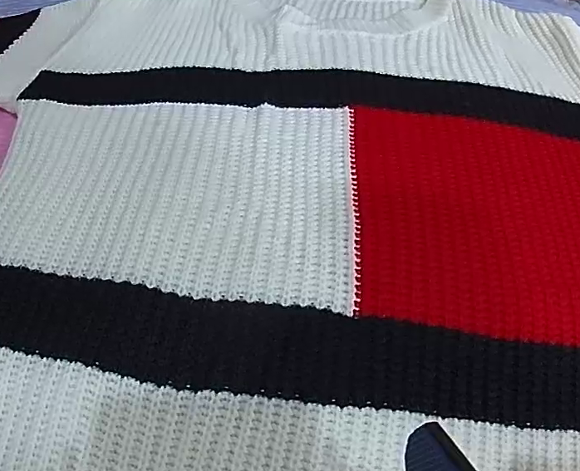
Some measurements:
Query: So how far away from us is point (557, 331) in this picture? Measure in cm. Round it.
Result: Point (557, 331) sits about 23 centimeters away.
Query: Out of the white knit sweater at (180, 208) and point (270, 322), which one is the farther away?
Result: It's the white knit sweater at (180, 208).
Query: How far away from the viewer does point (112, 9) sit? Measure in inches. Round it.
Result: Estimated at 17 inches.
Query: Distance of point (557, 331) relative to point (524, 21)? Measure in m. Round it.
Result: About 0.33 meters apart.
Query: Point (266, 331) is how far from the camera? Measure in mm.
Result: 232 millimeters, roughly.
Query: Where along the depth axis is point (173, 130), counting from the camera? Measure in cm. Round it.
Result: The depth is 32 centimeters.
